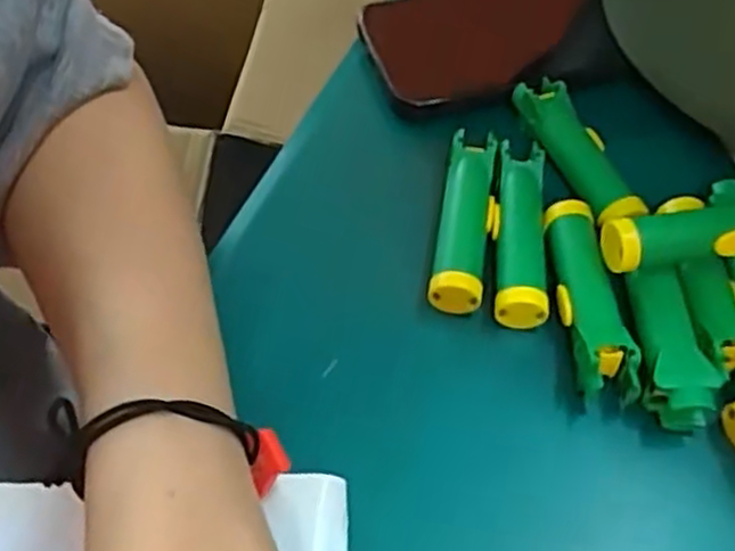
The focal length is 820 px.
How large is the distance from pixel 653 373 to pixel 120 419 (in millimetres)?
175

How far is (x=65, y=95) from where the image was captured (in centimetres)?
27.3

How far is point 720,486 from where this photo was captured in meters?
0.28

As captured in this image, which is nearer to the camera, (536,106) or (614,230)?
(614,230)

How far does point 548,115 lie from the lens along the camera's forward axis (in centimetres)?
35.0

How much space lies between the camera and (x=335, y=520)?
25.3cm

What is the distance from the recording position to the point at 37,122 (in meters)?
0.27

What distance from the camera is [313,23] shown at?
92.3 cm

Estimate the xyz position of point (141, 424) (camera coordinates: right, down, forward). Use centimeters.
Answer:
(-5.8, 3.8, 21.2)

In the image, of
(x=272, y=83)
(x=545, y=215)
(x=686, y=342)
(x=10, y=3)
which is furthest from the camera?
(x=272, y=83)

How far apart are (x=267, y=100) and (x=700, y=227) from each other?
2.619ft

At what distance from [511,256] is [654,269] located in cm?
5.8

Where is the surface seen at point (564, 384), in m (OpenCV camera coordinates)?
(0.071, 0.039, 0.295)

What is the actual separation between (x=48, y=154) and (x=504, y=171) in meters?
0.17

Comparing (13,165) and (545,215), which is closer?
(13,165)

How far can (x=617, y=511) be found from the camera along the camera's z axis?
281mm

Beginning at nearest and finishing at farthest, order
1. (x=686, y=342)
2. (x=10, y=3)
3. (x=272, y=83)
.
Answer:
(x=10, y=3)
(x=686, y=342)
(x=272, y=83)

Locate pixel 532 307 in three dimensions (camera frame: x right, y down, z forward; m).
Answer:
(0.060, 0.012, 0.296)

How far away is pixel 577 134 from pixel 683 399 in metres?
0.13

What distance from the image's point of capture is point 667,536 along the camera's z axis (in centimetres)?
27.4

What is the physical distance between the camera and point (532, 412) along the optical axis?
0.30 m

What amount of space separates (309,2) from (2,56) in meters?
0.70
